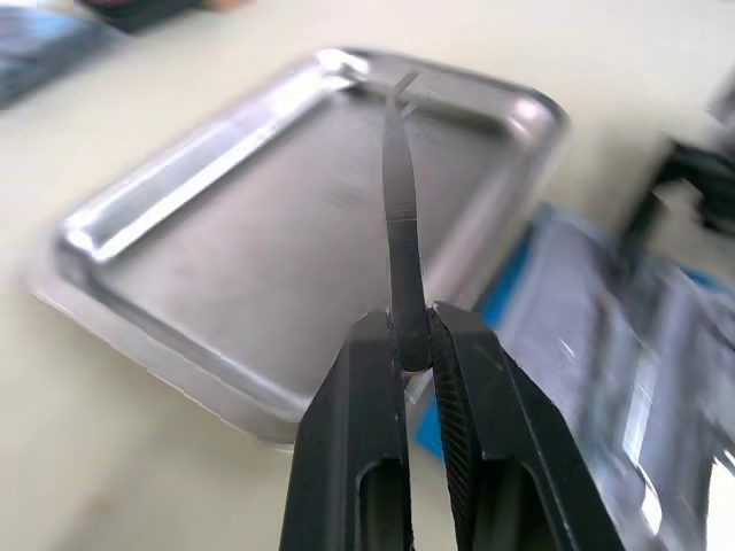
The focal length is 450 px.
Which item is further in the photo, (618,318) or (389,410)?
(618,318)

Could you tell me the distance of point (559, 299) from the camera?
8.82 inches

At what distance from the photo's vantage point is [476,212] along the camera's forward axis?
0.265m

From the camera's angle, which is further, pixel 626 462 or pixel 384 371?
pixel 626 462

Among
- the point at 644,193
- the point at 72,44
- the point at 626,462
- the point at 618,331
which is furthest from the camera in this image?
the point at 72,44

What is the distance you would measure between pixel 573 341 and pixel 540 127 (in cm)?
16.9

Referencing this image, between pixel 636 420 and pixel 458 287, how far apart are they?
96 mm

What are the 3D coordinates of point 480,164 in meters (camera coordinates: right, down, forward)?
(0.075, -0.073, 0.299)

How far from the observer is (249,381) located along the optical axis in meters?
0.195

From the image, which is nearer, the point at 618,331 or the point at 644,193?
the point at 618,331

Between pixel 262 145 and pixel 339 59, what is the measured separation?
0.112 meters

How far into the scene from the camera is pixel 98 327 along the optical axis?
20.1 cm

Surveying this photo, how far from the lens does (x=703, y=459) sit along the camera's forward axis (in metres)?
0.170

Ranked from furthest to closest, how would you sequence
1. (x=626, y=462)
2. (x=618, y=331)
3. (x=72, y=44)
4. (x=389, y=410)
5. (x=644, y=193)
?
(x=72, y=44), (x=644, y=193), (x=618, y=331), (x=626, y=462), (x=389, y=410)

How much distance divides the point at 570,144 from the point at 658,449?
0.209 m

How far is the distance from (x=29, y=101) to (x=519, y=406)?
46.2 cm

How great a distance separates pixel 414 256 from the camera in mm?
109

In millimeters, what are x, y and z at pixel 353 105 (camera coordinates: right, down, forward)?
(-12, -137, 361)

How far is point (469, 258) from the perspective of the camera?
0.243 meters

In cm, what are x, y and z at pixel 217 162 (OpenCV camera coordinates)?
(-9.9, -7.4, 29.5)

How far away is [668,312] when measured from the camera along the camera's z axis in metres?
0.218

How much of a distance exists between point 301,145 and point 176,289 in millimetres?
146

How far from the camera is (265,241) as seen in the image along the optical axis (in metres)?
0.258
